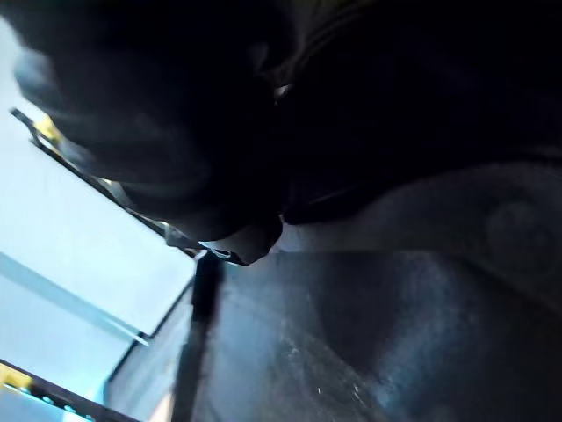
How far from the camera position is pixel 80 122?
5.8 centimetres

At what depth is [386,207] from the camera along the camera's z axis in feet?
0.321

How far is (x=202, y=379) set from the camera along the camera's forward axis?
0.544 feet

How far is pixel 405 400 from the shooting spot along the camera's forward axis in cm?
8.2

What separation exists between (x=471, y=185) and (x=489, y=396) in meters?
0.058

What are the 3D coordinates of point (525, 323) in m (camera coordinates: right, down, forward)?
(0.060, 0.025, 0.062)

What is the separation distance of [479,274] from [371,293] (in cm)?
3.2

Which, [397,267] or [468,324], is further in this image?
[397,267]

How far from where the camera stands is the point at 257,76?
6.0 centimetres

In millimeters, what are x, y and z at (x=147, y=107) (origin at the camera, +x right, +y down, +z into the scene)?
(-29, -25, 60)

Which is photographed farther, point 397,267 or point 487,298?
point 397,267

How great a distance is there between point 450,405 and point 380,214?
0.193 feet

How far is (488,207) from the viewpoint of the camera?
0.079m

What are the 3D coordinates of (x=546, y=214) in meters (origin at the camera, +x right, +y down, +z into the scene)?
(0.071, -0.001, 0.069)

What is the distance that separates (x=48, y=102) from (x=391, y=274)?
107mm

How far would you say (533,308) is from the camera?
63 millimetres

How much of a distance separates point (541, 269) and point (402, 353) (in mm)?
44

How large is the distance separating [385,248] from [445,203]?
0.079 ft

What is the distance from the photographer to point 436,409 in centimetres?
6.8

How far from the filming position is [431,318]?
7.8 cm

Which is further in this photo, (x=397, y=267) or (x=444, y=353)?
(x=397, y=267)
